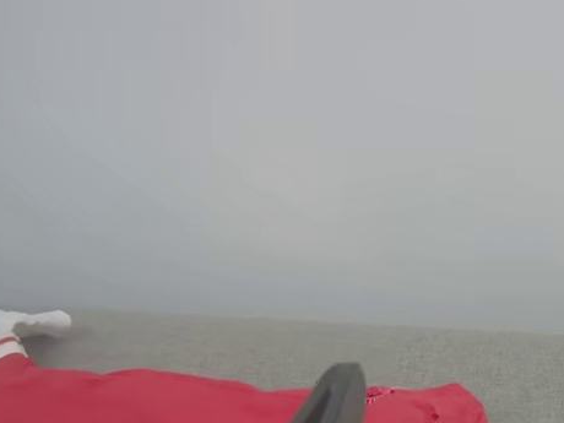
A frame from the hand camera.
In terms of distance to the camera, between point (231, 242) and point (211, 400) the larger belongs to point (231, 242).
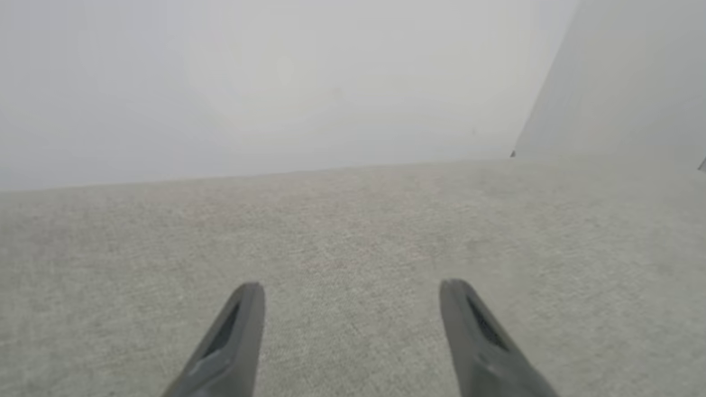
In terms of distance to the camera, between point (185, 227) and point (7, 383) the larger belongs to point (185, 227).
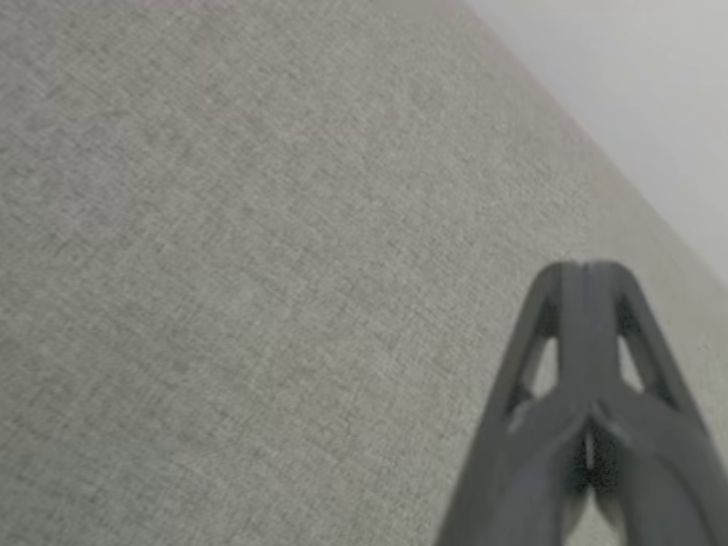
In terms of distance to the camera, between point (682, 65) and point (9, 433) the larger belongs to point (682, 65).
